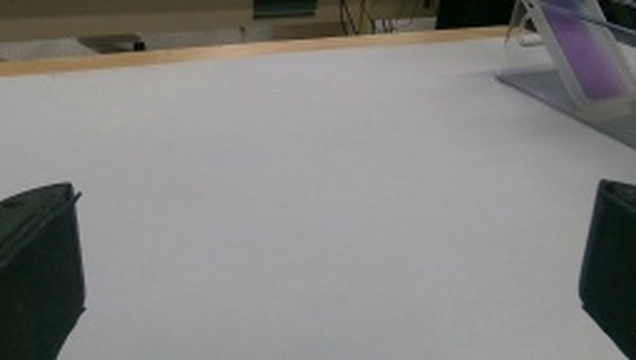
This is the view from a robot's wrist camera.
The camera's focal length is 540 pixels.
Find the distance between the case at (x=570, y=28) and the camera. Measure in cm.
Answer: 45.1 cm.
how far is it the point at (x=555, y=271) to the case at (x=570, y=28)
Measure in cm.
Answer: 27.0 cm.
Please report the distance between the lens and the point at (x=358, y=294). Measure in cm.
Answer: 22.9 cm.
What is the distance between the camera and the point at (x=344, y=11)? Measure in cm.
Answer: 172.1 cm.
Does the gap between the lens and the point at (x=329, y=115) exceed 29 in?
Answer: No.
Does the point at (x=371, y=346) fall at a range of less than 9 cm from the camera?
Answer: No.
